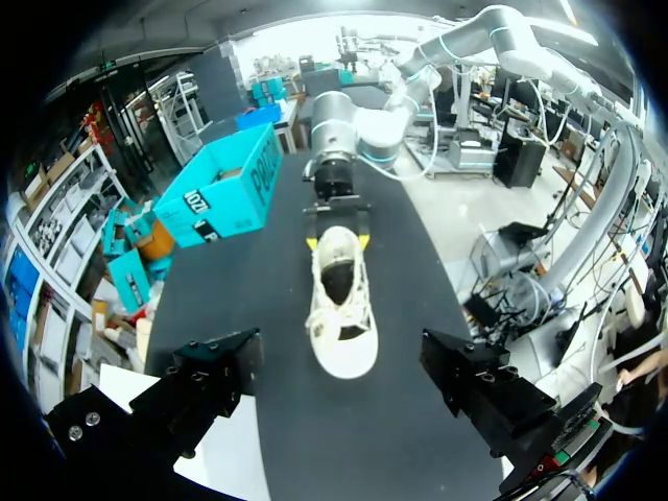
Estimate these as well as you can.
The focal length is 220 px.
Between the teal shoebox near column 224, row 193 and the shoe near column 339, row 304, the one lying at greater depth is the teal shoebox.
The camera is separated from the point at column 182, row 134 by 2.75m.
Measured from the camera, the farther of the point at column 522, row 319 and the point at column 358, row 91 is the point at column 358, row 91.
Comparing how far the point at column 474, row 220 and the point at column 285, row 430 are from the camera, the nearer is the point at column 285, row 430.
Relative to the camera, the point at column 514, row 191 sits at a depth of 1.66m.
